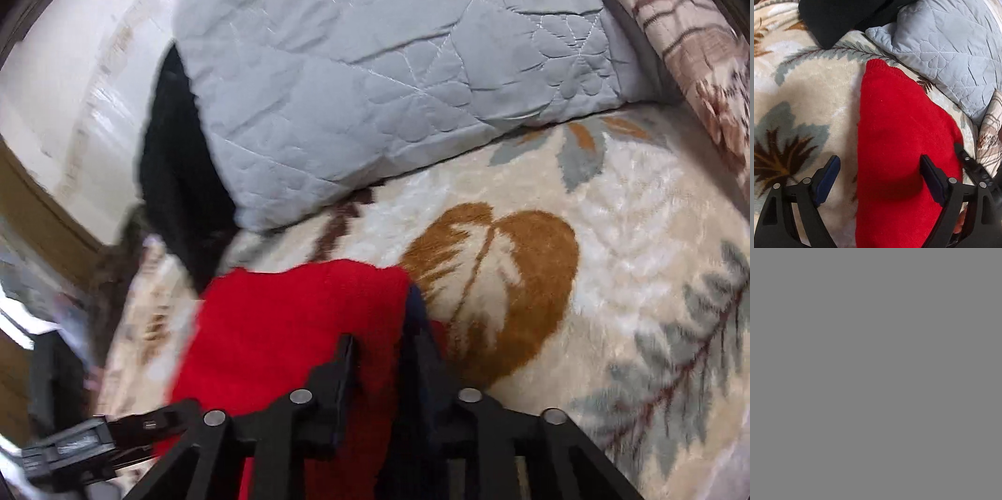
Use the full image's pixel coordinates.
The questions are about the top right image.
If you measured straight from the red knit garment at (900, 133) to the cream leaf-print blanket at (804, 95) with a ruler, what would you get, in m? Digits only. 0.114
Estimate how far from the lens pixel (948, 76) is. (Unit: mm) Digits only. 211
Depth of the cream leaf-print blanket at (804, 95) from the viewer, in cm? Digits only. 11.5
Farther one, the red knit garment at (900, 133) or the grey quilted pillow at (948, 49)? grey quilted pillow
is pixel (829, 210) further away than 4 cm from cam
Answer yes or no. yes
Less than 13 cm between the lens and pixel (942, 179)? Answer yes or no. yes
